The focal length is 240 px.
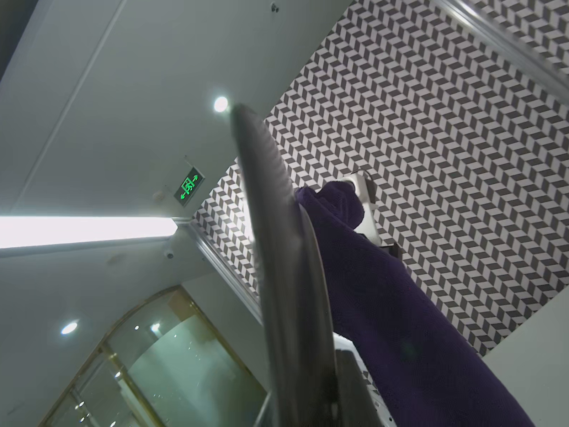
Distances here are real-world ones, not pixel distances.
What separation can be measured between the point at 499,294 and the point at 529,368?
16.6 cm

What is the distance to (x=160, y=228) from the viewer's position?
0.743m

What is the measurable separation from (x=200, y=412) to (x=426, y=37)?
3259 millimetres

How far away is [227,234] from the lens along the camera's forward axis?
0.822 m

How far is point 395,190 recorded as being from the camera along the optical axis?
25.81 inches

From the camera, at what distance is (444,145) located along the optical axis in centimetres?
61.5

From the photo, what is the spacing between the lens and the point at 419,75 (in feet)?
2.084

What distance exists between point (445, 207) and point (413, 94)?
0.298 metres

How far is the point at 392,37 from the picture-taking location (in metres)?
0.659

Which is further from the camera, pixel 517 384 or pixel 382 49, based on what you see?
pixel 382 49

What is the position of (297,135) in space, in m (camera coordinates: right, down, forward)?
(0.044, -0.226, 0.755)

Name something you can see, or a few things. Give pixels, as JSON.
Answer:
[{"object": "plate", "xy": [288, 277]}]

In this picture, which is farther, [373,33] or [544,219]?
[373,33]

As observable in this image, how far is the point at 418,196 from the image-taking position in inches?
25.05

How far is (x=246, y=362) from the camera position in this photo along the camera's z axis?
0.265 ft

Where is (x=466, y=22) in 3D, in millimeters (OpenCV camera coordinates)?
(461, -450, 588)

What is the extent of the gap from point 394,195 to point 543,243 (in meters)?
0.357

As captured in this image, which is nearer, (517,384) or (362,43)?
(517,384)
